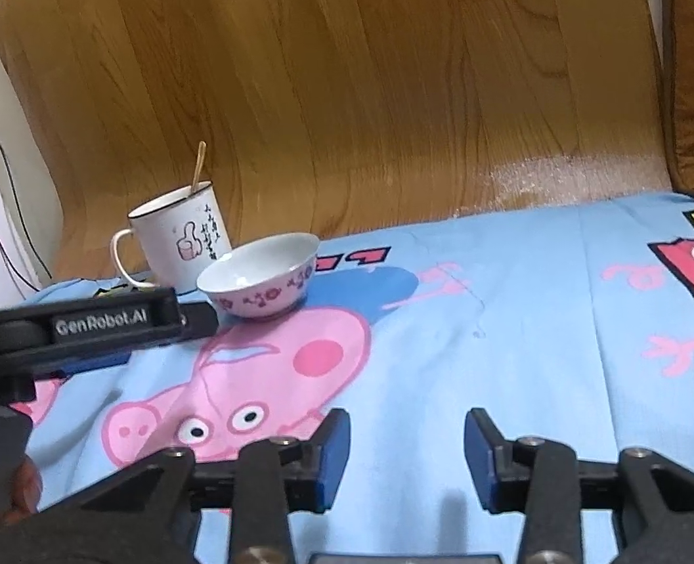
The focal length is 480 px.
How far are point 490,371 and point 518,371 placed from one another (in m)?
0.01

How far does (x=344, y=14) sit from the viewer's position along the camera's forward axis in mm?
425

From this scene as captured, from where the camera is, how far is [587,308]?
0.796 feet

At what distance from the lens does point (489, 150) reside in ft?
1.48

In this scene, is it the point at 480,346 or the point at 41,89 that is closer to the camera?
the point at 480,346

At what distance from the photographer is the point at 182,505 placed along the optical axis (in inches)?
2.97

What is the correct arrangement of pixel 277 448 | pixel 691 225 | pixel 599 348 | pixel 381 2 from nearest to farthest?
pixel 277 448 < pixel 599 348 < pixel 691 225 < pixel 381 2

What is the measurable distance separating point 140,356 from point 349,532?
0.24 m

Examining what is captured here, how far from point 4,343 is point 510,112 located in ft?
1.45

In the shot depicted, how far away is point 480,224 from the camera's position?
1.294 feet

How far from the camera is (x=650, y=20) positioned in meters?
0.34

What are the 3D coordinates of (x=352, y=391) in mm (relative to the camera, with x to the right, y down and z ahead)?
(2, 55, 242)

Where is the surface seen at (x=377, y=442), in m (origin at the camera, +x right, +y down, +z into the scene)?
(0.012, 0.069, 0.204)

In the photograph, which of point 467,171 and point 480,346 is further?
point 467,171

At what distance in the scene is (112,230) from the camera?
1.990ft

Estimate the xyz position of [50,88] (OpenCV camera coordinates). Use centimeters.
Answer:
(-41.3, -26.5, 54.3)

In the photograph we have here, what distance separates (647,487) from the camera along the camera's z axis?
6.6 centimetres

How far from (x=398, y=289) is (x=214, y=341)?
5.25 inches

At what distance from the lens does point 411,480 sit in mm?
179

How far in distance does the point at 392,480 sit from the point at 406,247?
0.24 meters

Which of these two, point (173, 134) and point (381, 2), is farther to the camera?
point (173, 134)

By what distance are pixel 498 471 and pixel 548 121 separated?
1.368 feet

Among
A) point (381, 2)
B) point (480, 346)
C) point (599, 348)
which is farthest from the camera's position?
point (381, 2)
